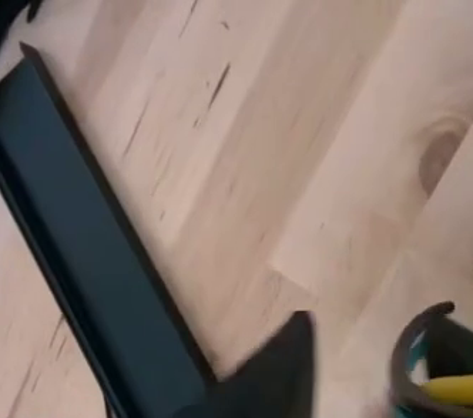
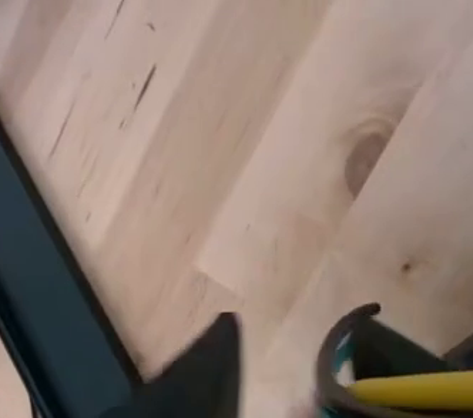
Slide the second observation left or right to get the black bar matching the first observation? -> right
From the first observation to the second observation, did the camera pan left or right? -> right
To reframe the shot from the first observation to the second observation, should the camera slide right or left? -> right
